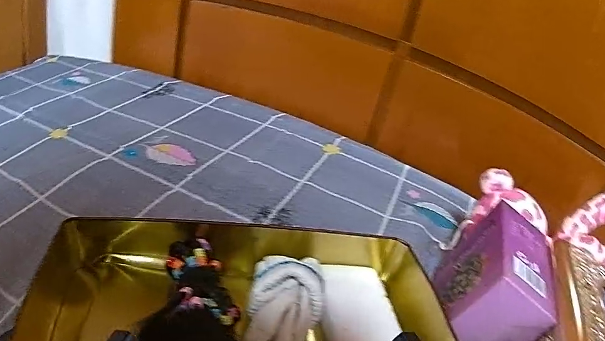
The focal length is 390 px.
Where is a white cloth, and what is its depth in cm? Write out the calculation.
Pixel: (285, 297)
Opposite edges: (245, 310), (313, 326)
Size in the image = sqrt((313 - 245)**2 + (326 - 310)**2) = 70 px
Physical size ~ 4.6 cm
Depth = focal length * physical size / size in the image = 390 * 4.6 / 70 = 25.6 cm
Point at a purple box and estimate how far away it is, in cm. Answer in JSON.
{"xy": [494, 284], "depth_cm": 21.7}
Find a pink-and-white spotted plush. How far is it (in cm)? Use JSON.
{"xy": [571, 230], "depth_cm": 30.1}
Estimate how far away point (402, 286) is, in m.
0.299
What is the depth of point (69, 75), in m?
0.625
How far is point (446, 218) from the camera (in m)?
0.435
